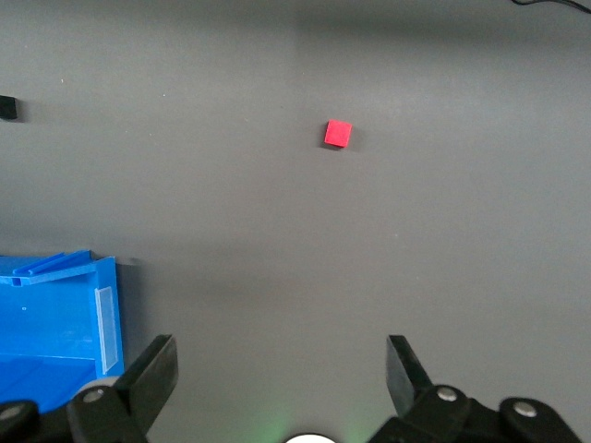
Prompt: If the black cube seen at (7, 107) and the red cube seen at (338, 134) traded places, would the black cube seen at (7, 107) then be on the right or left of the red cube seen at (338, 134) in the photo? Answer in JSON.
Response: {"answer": "right"}

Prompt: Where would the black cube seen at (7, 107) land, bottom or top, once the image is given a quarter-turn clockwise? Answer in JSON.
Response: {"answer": "top"}

